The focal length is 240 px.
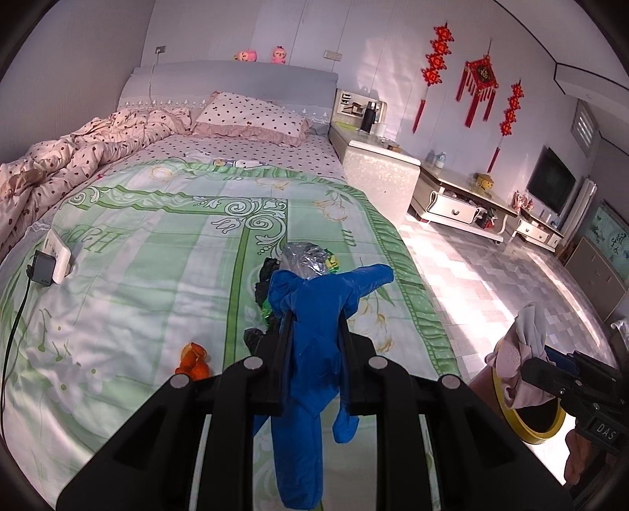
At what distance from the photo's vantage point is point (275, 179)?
745mm

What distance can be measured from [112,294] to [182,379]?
0.379 meters

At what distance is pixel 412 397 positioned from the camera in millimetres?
59

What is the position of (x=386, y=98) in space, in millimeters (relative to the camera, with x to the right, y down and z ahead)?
(685, -1515, 1905)

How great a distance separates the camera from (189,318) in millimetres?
318

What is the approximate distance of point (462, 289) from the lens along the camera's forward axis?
54.11 inches

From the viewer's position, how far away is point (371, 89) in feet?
6.064

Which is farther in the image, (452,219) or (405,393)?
(452,219)

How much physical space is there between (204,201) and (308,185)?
0.320m

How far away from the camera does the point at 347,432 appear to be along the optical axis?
101mm

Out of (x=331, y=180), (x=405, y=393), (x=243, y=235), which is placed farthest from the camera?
(x=331, y=180)

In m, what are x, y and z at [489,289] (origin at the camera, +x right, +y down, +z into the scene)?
(1.299, 0.259, 1.455)

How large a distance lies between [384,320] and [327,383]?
304 mm

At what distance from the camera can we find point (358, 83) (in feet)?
5.935

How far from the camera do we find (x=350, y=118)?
5.882 feet

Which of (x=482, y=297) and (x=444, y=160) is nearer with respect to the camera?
(x=482, y=297)

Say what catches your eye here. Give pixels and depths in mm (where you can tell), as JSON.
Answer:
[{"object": "green bedspread", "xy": [138, 275], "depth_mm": 347}, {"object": "blue rubber glove", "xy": [315, 354], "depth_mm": 95}, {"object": "black adapter", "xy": [51, 263]}, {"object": "orange peel", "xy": [193, 360], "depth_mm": 254}, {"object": "white nightstand", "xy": [377, 173], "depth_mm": 1227}, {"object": "rumpled dotted quilt", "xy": [59, 165]}]

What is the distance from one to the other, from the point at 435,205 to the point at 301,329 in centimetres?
213.9
